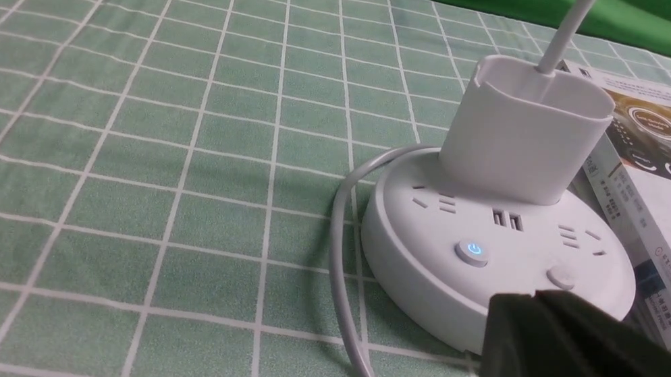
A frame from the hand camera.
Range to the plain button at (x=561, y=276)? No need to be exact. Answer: 0.29m
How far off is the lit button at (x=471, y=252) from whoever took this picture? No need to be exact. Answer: 0.29m
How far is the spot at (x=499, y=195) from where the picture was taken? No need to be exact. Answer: 0.33m
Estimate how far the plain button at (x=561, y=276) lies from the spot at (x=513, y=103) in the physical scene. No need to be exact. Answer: 0.09m
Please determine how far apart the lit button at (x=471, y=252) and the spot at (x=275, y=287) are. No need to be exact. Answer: 0.09m
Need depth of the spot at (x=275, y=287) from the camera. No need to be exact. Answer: 0.29m
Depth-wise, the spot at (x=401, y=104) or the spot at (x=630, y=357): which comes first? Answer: the spot at (x=630, y=357)
